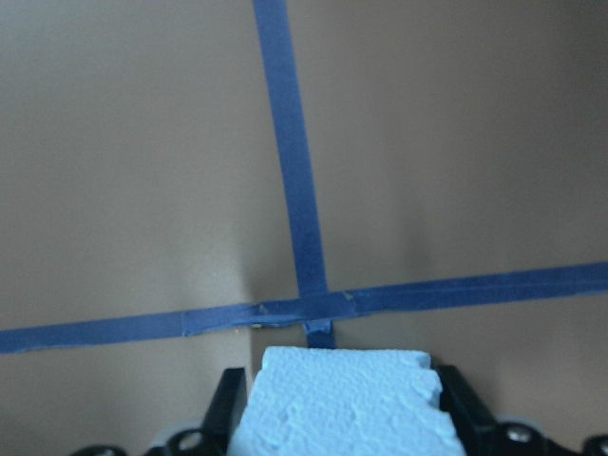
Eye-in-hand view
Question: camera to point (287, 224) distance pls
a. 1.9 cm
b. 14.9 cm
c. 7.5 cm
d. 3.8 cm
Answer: b

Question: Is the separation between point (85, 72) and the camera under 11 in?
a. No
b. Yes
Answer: b

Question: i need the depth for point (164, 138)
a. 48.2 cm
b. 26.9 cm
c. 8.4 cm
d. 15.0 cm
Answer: d

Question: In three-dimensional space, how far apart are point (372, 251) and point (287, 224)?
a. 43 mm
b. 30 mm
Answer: b

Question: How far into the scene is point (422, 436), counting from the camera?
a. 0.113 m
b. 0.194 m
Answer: a

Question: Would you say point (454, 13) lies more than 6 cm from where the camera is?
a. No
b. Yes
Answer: b

